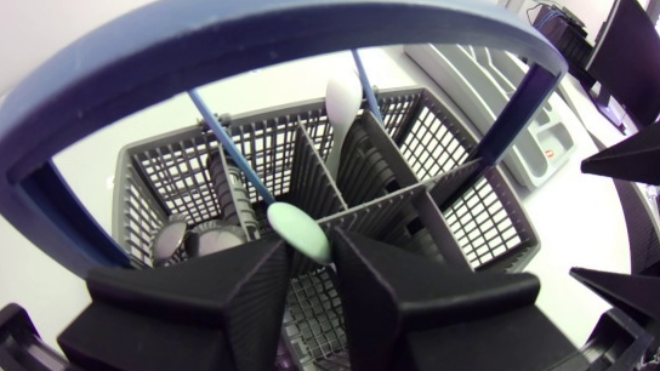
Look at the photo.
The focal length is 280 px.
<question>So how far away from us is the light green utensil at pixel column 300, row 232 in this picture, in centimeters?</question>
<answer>~9.5 centimeters.</answer>
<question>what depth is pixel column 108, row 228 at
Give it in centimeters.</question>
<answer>~19.8 centimeters.</answer>
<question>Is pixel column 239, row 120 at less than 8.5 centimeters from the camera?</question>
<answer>Nope.</answer>
